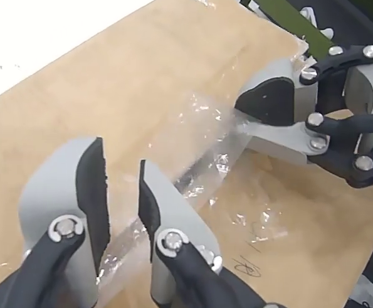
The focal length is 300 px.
From where the camera is, is the spot at (267,13) the more distant one compared to the spot at (368,150)?
A) No B) Yes
Answer: B) Yes
From where the camera is, is the spot at (235,140) the more distant one compared to the spot at (185,272)?
A) No B) Yes
Answer: B) Yes
From where the camera is, is the spot at (151,96) the more distant one compared to the spot at (27,115)?
A) No B) Yes
Answer: B) Yes
how far between the spot at (267,13) and the spot at (151,96)
A) 44 cm B) 82 cm
Answer: B) 82 cm
Can you tell how far the spot at (51,12) is from the camera?
A) 42 cm B) 22 cm
Answer: A) 42 cm
